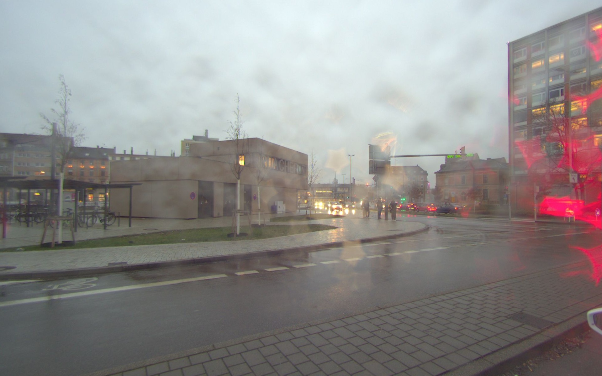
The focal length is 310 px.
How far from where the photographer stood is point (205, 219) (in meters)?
21.8

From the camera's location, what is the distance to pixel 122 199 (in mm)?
25796

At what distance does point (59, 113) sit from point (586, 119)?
18.4m

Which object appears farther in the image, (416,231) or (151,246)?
(416,231)

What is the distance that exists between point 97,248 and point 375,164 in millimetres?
21387

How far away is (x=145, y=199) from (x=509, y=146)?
7882 centimetres

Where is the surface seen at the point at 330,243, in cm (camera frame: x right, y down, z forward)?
(89, 169, 1012)

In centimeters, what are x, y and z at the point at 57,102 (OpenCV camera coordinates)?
(-872, -300, 1095)

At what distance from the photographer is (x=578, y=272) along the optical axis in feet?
76.5

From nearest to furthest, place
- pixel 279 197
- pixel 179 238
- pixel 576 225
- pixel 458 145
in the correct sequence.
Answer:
pixel 179 238 → pixel 576 225 → pixel 458 145 → pixel 279 197

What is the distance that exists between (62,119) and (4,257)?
17.7 ft

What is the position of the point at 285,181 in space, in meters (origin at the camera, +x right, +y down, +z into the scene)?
(-2.12, -0.97, 37.21)

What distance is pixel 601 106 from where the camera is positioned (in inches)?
397

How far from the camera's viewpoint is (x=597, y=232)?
22927mm

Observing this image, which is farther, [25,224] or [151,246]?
[25,224]

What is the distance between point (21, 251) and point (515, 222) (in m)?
31.3

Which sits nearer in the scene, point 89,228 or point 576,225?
point 89,228

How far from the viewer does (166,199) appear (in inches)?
935

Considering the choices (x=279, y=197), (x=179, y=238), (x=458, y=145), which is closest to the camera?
(x=179, y=238)

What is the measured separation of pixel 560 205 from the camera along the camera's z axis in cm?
2430

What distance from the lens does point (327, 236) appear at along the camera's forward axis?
11.5 m

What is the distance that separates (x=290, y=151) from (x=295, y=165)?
6.83 feet

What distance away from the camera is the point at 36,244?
10.9 m
